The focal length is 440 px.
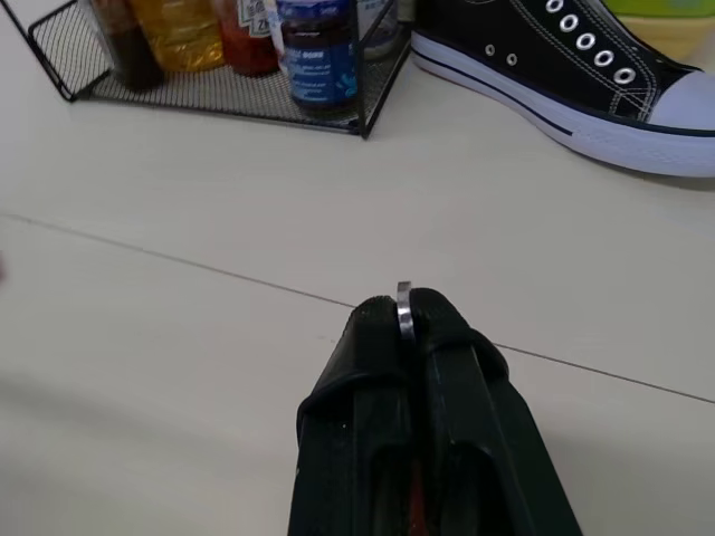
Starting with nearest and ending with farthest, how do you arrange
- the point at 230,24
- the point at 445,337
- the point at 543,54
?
the point at 445,337 → the point at 543,54 → the point at 230,24

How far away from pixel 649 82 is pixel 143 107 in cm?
39.6

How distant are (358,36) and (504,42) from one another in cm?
10.9

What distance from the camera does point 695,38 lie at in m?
0.336

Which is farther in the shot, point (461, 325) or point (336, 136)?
point (336, 136)

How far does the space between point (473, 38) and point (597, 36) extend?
3.56 inches

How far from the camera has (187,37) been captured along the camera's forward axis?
39.2 centimetres

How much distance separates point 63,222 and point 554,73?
36.1 centimetres

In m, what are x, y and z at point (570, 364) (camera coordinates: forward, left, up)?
(0.214, -0.107, -0.046)

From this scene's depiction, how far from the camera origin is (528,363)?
0.707ft

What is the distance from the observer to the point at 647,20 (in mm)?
327

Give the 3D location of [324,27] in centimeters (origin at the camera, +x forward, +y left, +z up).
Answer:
(29.8, 1.8, 16.5)

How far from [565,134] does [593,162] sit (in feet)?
0.088

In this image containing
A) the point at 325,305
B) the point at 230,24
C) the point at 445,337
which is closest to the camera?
the point at 445,337

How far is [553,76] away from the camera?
0.299 metres

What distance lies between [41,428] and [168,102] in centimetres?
29.2

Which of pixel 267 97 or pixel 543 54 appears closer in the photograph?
pixel 543 54

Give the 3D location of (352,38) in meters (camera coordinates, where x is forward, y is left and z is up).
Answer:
(0.301, -0.001, 0.159)

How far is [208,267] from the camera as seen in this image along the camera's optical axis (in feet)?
0.897

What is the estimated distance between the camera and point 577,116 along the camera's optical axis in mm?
291

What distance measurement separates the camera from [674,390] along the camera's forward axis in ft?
0.661

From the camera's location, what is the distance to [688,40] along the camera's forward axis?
0.336m

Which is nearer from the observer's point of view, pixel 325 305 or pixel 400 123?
pixel 325 305
